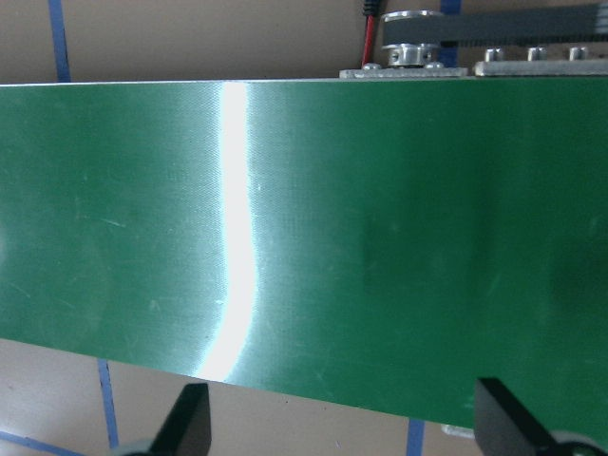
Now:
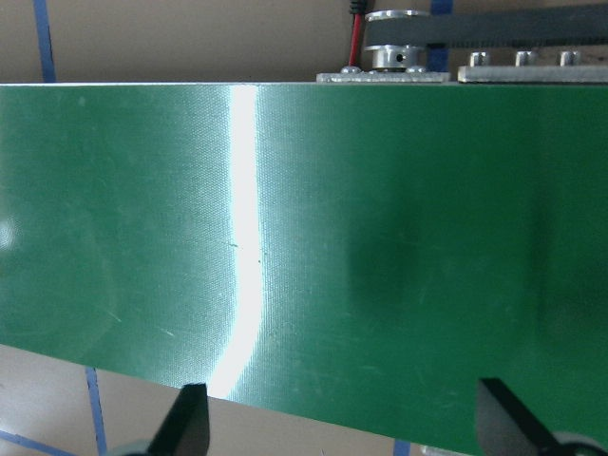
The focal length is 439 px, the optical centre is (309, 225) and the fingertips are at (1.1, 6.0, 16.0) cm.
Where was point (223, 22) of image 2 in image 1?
[238, 23]
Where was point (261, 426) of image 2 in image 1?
[269, 415]
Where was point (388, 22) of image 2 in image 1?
[403, 22]
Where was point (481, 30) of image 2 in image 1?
[493, 29]
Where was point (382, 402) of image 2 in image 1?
[389, 383]
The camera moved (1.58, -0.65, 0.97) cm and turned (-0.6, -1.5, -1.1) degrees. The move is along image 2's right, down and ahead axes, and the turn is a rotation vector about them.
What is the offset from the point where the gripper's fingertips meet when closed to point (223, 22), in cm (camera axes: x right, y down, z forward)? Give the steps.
Same point in image 1: (238, 23)
Lens distortion: small
With the camera's turn undone = (238, 23) rotated by (0.6, 1.5, 1.1) degrees = (253, 17)
Shift in x = 253 − 223 = 30 px
Pixels from centre = 253 − 309 = -56 px
Depth = (focal length × move right − pixels from centre × move ahead) ÷ shift = (439 × 1.58 − (-56) × 0.97) ÷ 30 = (693.62 − (-54.32)) ÷ 30 = 747.94 ÷ 30 = 24.9 cm
Right of the camera = (x − centre x) × depth ÷ focal length = (223 − 309) × 24.9 ÷ 439 = -4.9 cm
Down from the camera = (y − centre y) × depth ÷ focal length = (22 − 225) × 24.9 ÷ 439 = -11.5 cm
Offset = (right, down, depth) − fingertips = (-4.9, -11.5, 24.9) − (1.1, 6.0, 16.0) = (-6.0, -17.5, 8.9) cm
Is that point where the fingertips would close? no
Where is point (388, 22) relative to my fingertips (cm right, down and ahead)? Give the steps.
Same point in image 1: (403, 22)
Lens distortion: small
With the camera's turn undone = (403, 22) rotated by (0.6, 1.5, 1.1) degrees = (420, 17)
Shift in x = 420 − 388 = 32 px
Pixels from centre = 420 − 309 = 111 px
Depth = (focal length × move right − pixels from centre × move ahead) ÷ shift = (439 × 1.58 − 111 × 0.97) ÷ 32 = (693.62 − 107.67) ÷ 32 = 585.95 ÷ 32 = 18.3 cm
Right of the camera = (x − centre x) × depth ÷ focal length = (388 − 309) × 18.3 ÷ 439 = 3.3 cm
Down from the camera = (y − centre y) × depth ÷ focal length = (22 − 225) × 18.3 ÷ 439 = -8.5 cm
Offset = (right, down, depth) − fingertips = (3.3, -8.5, 18.3) − (1.1, 6.0, 16.0) = (2.2, -14.5, 2.3) cm
Is that point where the fingertips would close? no
